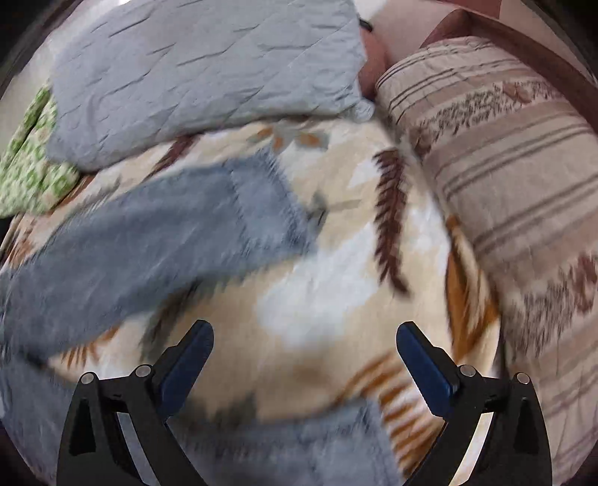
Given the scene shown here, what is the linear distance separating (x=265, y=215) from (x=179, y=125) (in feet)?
0.78

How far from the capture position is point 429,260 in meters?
0.20

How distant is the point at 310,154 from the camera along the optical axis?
29.1 centimetres

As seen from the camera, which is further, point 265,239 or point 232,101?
point 232,101

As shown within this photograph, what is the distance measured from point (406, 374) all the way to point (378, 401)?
0.099 feet

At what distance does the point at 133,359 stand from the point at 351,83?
0.48 m

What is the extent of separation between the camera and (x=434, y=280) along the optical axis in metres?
0.19

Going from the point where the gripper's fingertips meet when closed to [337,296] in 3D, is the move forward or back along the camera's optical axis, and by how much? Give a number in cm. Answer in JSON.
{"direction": "forward", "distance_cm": 5.8}

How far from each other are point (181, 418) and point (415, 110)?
454 millimetres

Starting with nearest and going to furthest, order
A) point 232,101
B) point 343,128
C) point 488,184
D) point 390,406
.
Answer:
point 390,406 < point 488,184 < point 232,101 < point 343,128

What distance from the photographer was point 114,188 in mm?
258

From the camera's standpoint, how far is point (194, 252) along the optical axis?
0.20m

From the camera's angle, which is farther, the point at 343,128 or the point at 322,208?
the point at 343,128

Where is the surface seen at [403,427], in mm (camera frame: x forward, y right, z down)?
(124, 76, 128)

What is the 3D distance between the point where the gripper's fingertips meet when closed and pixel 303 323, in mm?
48

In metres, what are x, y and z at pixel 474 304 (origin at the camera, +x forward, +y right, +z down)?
(0.170, 0.163, 0.045)

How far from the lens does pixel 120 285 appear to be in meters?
0.16

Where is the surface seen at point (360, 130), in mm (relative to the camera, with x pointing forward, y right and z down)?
(335, 98, -211)

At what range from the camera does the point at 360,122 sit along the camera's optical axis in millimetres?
349

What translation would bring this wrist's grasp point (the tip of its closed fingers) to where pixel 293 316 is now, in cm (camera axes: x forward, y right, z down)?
(4.9, -0.8, 1.1)

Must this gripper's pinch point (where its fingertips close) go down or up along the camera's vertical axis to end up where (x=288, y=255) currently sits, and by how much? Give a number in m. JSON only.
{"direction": "up", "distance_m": 0.037}

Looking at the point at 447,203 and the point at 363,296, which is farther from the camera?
the point at 447,203

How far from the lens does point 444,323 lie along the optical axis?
167 millimetres

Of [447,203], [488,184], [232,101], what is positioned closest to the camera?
[488,184]

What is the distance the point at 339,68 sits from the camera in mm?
283

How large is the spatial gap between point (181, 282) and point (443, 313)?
238mm

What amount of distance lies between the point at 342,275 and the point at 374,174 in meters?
0.15
